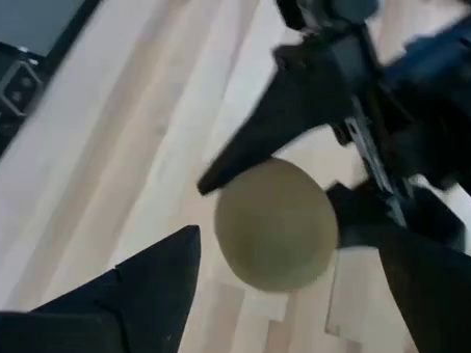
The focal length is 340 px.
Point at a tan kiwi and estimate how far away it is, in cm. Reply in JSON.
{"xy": [276, 224], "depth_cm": 12.7}
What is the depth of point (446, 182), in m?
0.15
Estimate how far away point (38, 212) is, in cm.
32.8
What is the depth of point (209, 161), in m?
0.38
